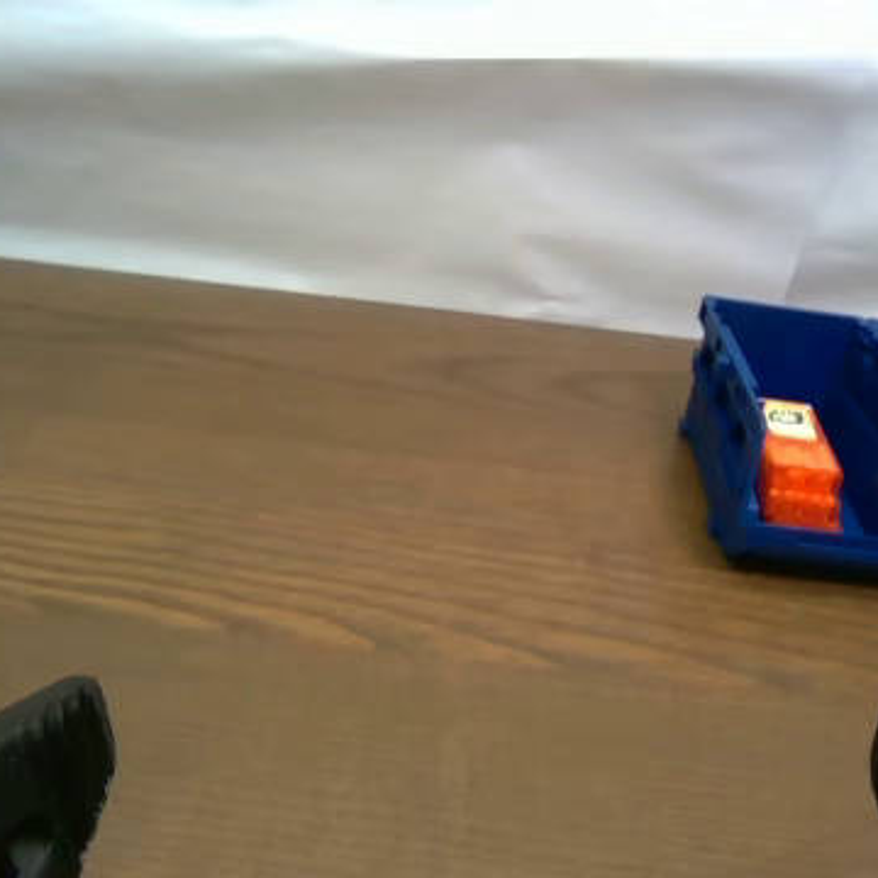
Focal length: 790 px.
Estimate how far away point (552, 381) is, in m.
0.538
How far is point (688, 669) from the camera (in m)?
0.331
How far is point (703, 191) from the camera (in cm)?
56.2
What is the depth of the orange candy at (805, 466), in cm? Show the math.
True size ≈ 3.8 cm
Edges: (761, 463), (839, 469)
Size in pixels = √((839 - 761)² + (469 - 463)²) = 78 px
Distance from the camera = focal length × true size / size in pixels = 790 × 3.8 / 78 = 38.5 cm
